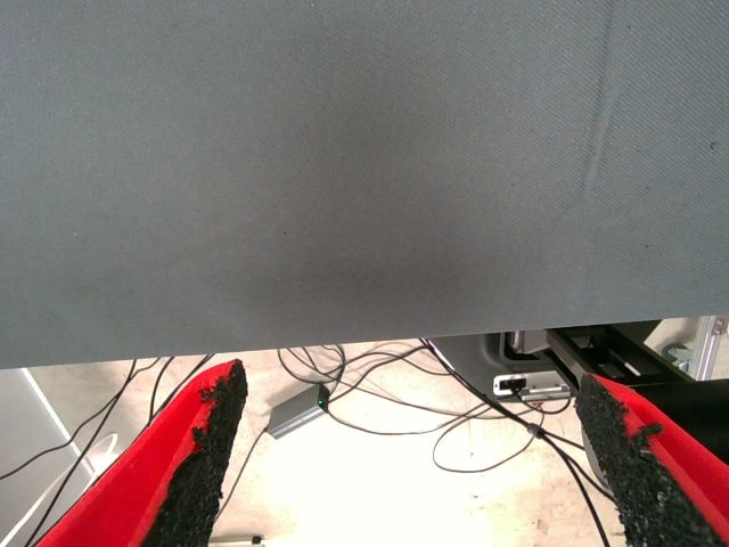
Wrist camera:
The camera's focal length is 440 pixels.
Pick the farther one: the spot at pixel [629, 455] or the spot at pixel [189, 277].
spot at pixel [189, 277]
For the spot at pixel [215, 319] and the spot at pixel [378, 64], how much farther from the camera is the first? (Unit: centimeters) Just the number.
5.7
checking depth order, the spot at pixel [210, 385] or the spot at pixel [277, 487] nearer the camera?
spot at pixel [210, 385]
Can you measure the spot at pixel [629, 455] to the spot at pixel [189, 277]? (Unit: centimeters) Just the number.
18.4
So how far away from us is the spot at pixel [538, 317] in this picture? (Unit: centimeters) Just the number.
21.8
